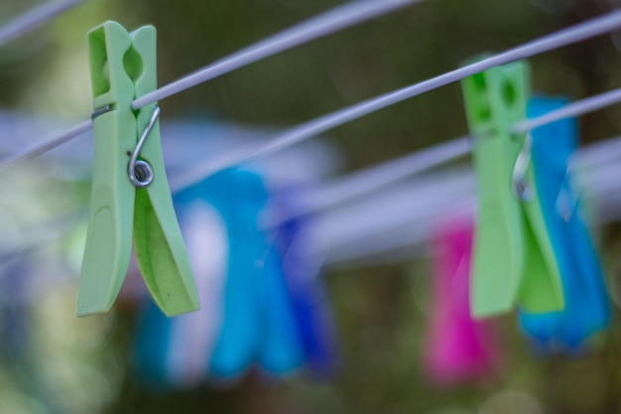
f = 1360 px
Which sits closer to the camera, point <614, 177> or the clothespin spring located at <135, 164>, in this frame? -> clothespin spring located at <135, 164>
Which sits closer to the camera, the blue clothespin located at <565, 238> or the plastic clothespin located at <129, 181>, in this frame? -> plastic clothespin
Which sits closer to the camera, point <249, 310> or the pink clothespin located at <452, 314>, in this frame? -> point <249, 310>
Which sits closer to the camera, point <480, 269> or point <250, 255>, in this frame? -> point <480, 269>
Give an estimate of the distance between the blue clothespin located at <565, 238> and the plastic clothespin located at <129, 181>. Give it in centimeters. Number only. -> 14.6
